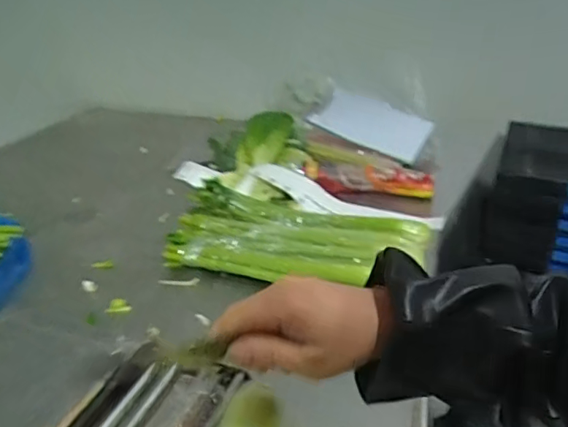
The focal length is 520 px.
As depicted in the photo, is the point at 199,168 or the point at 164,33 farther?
the point at 164,33

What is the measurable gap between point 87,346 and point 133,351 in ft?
0.149

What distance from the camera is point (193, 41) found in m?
1.335

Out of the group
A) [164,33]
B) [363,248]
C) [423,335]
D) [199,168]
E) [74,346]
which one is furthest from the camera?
[164,33]

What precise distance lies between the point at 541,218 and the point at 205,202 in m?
0.722

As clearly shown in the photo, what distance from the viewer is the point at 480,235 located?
117.3 cm

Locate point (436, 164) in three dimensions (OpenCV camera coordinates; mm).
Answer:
(413, -133, 1416)

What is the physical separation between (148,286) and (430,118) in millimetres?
990

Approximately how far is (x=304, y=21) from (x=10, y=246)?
0.663 meters

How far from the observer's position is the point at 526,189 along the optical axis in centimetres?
110.9

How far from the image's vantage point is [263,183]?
1.124 metres

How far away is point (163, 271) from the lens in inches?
36.01

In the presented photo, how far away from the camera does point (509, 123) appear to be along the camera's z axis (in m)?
1.505

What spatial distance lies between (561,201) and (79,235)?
996 mm

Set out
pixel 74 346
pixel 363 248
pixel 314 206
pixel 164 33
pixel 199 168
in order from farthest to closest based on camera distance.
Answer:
pixel 164 33, pixel 199 168, pixel 314 206, pixel 363 248, pixel 74 346

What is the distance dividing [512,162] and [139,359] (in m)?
1.032

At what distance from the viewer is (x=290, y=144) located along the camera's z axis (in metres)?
1.237

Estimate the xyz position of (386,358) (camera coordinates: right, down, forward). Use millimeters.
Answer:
(66, 94, 339)

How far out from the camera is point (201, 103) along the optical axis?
161.7 centimetres

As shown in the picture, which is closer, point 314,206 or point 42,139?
point 314,206

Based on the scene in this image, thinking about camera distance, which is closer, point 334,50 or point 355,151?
point 334,50

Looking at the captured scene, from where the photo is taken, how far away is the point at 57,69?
131.2 cm

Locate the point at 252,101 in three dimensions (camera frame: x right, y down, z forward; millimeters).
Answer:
(-91, -328, 1545)
